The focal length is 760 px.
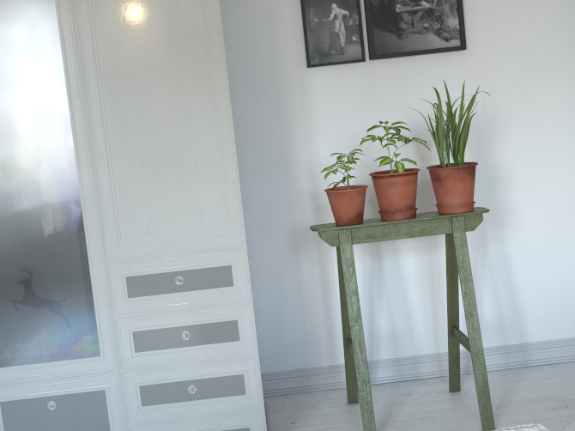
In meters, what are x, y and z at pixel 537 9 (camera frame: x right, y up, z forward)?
(1.07, 0.89, 3.30)

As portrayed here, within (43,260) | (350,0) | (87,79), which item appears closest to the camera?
(87,79)

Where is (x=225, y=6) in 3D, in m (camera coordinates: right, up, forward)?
(-0.26, 0.89, 3.20)

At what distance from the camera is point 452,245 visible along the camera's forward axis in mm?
2981

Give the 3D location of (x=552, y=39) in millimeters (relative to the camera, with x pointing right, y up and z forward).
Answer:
(1142, 762, 3319)

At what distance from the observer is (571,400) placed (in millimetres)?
3003

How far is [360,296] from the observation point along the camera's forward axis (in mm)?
3388

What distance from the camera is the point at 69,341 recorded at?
4682mm

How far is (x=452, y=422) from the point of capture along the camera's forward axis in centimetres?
290

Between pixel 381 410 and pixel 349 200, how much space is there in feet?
2.91

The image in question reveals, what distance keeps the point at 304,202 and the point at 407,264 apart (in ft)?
1.75

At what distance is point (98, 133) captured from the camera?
2498 millimetres

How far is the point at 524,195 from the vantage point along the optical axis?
3.39 m

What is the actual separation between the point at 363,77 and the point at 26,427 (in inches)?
75.8

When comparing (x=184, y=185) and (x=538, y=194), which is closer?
(x=184, y=185)

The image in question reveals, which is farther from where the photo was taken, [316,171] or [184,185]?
[316,171]

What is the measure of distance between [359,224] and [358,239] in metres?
0.06

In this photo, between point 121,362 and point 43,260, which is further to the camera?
point 43,260

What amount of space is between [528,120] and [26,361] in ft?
11.4

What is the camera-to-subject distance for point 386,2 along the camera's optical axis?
127 inches

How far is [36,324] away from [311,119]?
2.49 meters

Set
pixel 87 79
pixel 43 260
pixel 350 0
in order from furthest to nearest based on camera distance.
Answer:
1. pixel 43 260
2. pixel 350 0
3. pixel 87 79

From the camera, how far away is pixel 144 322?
8.46ft
